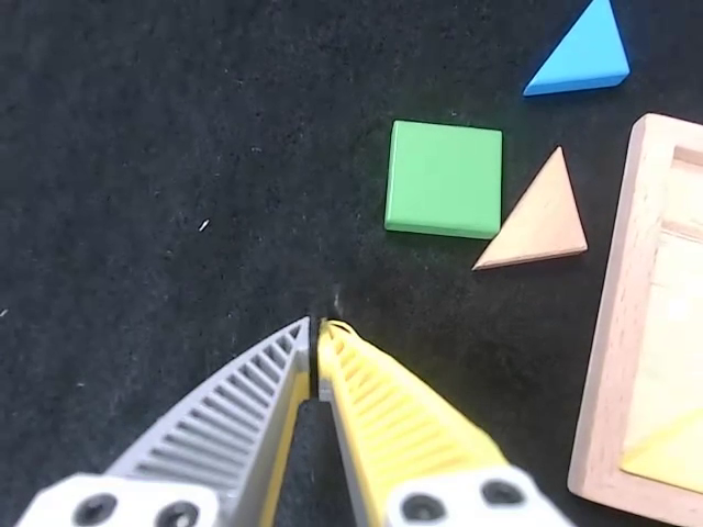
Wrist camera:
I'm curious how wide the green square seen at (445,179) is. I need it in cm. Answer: About 3.4 centimeters.
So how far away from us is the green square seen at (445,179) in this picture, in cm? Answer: 15.4 centimeters, roughly.
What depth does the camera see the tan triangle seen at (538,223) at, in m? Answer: Roughly 0.153 meters.
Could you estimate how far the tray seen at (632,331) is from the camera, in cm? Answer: 14.4 centimeters from the camera.
